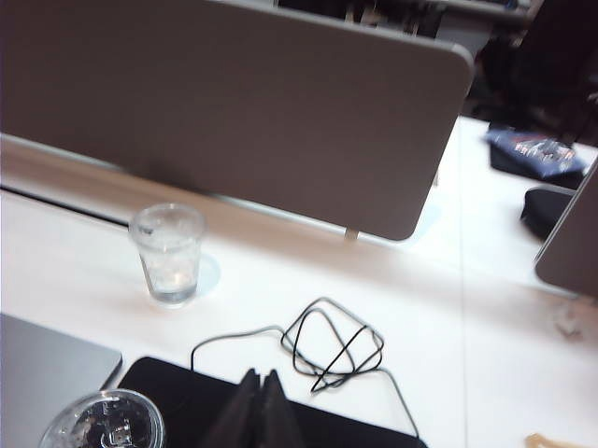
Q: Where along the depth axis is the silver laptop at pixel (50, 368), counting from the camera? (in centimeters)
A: About 48.5 cm from the camera.
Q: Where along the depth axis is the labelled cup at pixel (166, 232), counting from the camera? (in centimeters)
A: About 54.4 cm from the camera.
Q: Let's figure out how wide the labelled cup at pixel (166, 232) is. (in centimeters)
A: Just about 7.8 cm.
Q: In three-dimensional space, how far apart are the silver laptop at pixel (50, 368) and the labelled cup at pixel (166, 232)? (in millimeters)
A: It's about 199 mm.
